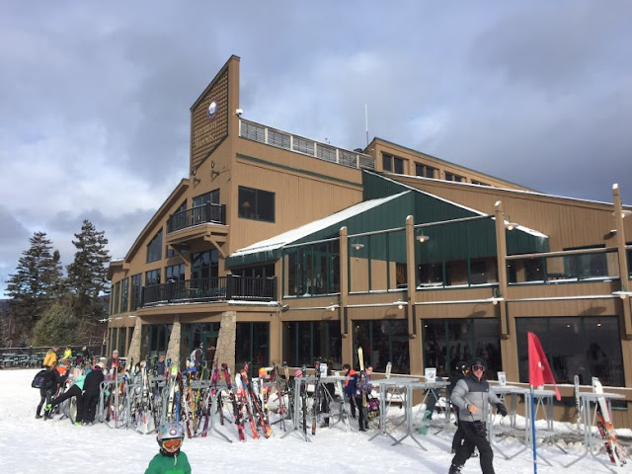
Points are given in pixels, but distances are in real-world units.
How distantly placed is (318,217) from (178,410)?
16561 mm

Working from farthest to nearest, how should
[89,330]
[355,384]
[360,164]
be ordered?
[89,330], [360,164], [355,384]

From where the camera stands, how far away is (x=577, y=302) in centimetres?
1423

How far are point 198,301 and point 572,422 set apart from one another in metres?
15.2

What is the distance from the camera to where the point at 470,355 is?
15945mm

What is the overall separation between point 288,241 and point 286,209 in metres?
4.32

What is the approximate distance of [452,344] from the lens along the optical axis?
1641cm

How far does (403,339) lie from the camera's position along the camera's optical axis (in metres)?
17.7

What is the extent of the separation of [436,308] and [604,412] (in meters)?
7.40

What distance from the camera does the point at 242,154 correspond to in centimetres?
2462

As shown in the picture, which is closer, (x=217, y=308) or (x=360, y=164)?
(x=217, y=308)

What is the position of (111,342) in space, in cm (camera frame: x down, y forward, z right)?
(785, 3856, -1530)

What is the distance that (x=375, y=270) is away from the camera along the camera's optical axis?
65.1 ft

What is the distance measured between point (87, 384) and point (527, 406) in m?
11.5

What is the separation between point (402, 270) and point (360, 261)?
1.75 m

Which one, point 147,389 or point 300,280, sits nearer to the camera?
point 147,389

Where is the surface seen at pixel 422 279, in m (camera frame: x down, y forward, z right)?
(1.49, 17.95, 3.69)

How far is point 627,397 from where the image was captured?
13078 mm

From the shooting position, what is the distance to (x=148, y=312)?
82.3 feet

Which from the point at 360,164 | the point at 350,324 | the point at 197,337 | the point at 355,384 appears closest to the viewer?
the point at 355,384

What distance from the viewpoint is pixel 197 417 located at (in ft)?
42.6

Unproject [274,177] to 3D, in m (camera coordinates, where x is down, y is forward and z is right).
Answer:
(-2.98, 25.75, -2.09)

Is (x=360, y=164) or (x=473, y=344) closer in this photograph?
(x=473, y=344)
